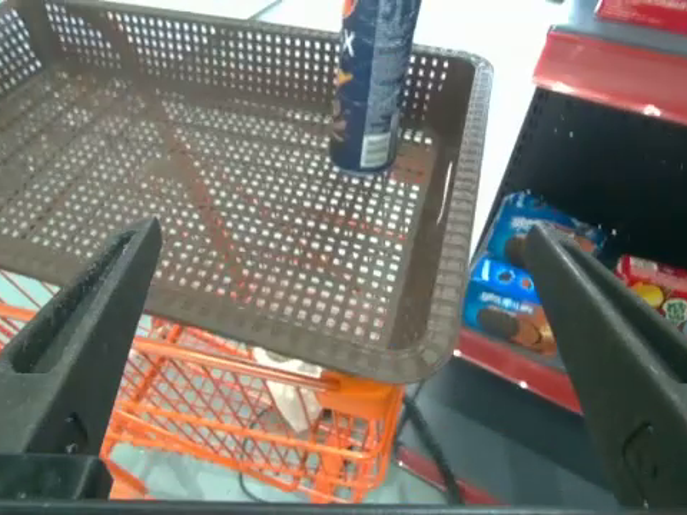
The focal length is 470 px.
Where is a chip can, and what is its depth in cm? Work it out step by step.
Location: (369, 86)
Opposite edges: (335, 78), (404, 89)
Size in the image = sqrt((404 - 335)**2 + (89 - 78)**2) = 70 px
True size ~ 5.6 cm
Distance = focal length * true size / size in the image = 470 * 5.6 / 70 = 37.6 cm
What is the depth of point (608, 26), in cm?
35.7
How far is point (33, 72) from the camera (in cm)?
53.8
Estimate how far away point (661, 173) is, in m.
0.599
